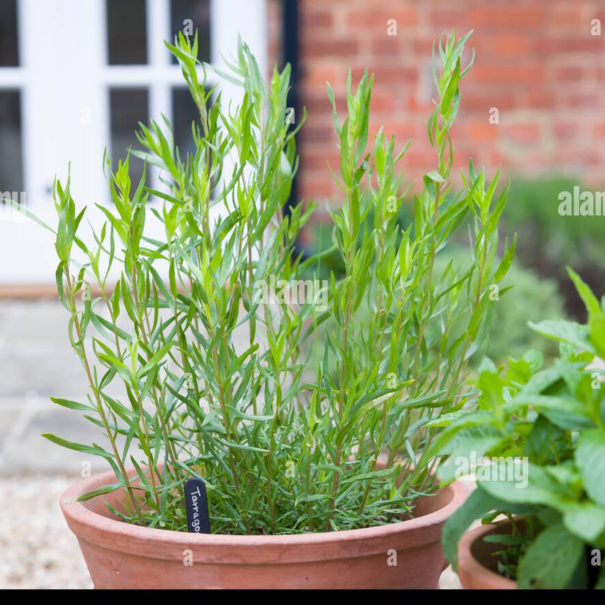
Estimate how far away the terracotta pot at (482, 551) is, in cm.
91.9
